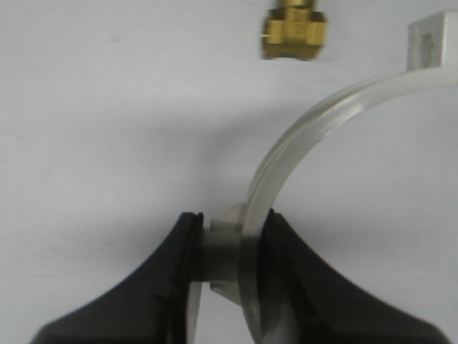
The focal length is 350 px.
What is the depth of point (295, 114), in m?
0.23
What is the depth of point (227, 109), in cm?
22.6
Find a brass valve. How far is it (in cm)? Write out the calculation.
Location: (295, 29)
Opposite edges: (264, 29), (326, 29)
Apparent span = 326 - 264 = 62 px
Actual span ≈ 3.7 cm
Distance = focal length · actual span / apparent span = 350 · 3.7 / 62 = 20.9 cm
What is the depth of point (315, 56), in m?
0.23
